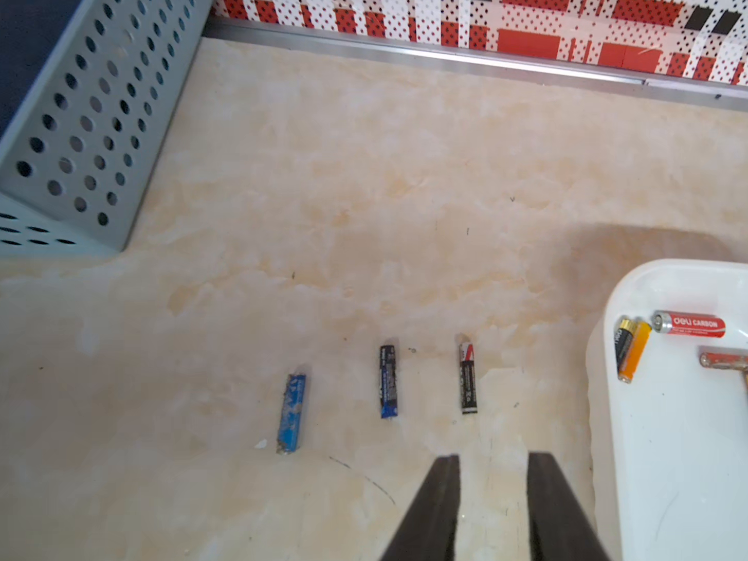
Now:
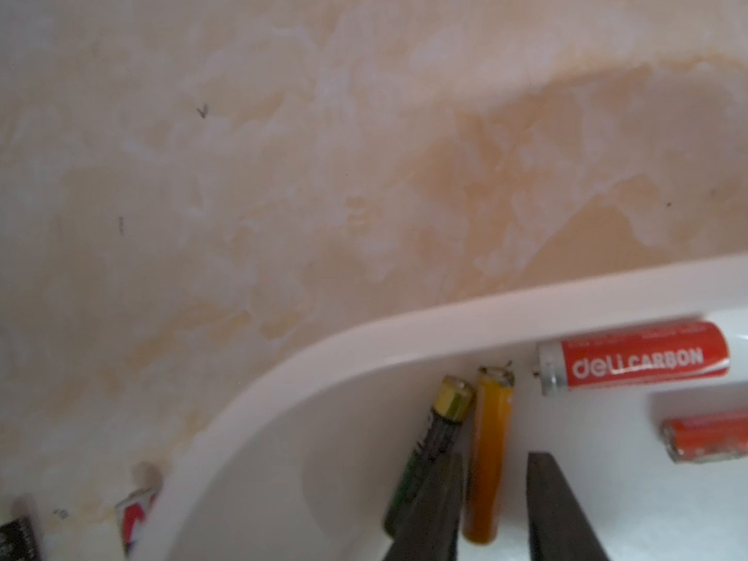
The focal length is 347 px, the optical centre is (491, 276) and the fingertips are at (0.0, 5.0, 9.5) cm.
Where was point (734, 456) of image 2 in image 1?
[727, 367]
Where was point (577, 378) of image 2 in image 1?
[675, 323]
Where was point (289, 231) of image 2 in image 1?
[545, 252]
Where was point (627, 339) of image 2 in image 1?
[691, 315]
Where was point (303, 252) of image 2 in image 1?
[551, 261]
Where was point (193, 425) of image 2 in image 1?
[491, 321]
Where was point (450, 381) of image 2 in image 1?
[626, 319]
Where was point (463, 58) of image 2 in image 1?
[620, 211]
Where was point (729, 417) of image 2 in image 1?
[726, 353]
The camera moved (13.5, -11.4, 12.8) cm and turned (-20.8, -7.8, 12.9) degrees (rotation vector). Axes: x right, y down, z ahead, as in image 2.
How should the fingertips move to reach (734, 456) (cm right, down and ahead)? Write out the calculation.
Same point in image 1: (727, 367)
Lens distortion: small
Corrected for the turn = (727, 367) rotated by (20.8, 7.8, -12.9) degrees = (805, 176)
Disparity in y = 176 - 456 = -280 px
Pixels from centre = 176 - 276 = -100 px
Depth = (focal length * move down - pixels from centre * move ahead) / disparity = (347 * (-11.4) - (-100) * 12.8) / (-280) = (-3955.8 - (-1280)) / (-280) = -2675.8 / (-280) = 9.6 cm
Right of the camera ~ 6.7 cm
Down from the camera ~ 4.7 cm
From the fingertips = (right, down, depth) - fingertips = (6.7, 4.7, 9.6) - (0.0, 5.0, 9.5) = (6.7, -0.3, 0.1) cm
Would the fingertips close on that exact spot? no
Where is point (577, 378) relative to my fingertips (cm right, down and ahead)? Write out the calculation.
Same point in image 1: (675, 323)
Lens distortion: small
Corrected for the turn = (675, 323) rotated by (20.8, 7.8, -12.9) degrees = (742, 140)
Disparity in y = 140 - 378 = -238 px
Pixels from centre = 140 - 276 = -136 px
Depth = (focal length * move down - pixels from centre * move ahead) / disparity = (347 * (-11.4) - (-136) * 12.8) / (-238) = (-3955.8 - (-1740.8)) / (-238) = -2215 / (-238) = 9.3 cm
Right of the camera = (x - centre x) * depth / focal length = (577 - 491) * 9.3 / 347 = 2.3 cm
Down from the camera = (y - centre y) * depth / focal length = (378 - 276) * 9.3 / 347 = 2.7 cm
From the fingertips = (right, down, depth) - fingertips = (2.3, 2.7, 9.3) - (0.0, 5.0, 9.5) = (2.3, -2.3, -0.2) cm
Would the fingertips close on that exact spot? no
